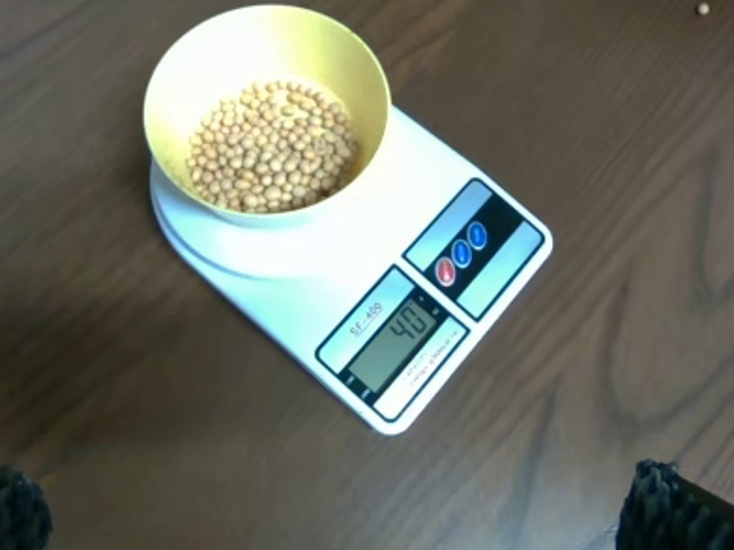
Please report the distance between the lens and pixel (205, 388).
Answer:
32.6 cm
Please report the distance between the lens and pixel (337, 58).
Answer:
32.3 cm
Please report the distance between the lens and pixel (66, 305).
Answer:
33.7 cm
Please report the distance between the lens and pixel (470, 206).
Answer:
35.2 cm
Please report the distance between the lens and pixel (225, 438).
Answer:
31.8 cm
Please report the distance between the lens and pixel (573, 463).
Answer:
32.5 cm
